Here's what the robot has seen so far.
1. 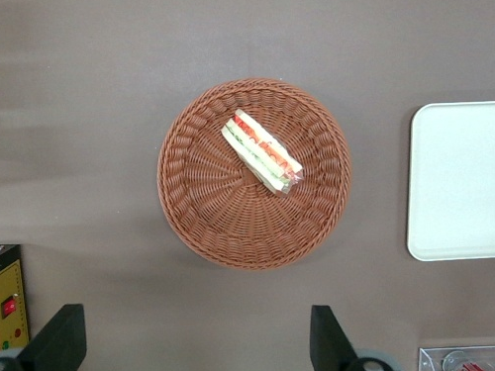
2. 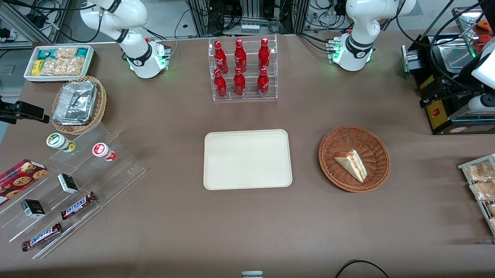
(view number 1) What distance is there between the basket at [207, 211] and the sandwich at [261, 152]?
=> roughly 15.4 cm
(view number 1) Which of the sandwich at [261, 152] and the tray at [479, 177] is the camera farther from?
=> the tray
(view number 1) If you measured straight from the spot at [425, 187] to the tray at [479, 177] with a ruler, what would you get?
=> roughly 9.3 cm
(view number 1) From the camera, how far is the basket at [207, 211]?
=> roughly 62.7 cm
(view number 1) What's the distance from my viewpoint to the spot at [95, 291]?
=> roughly 64.7 cm
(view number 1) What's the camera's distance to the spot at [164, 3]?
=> roughly 58.4 cm
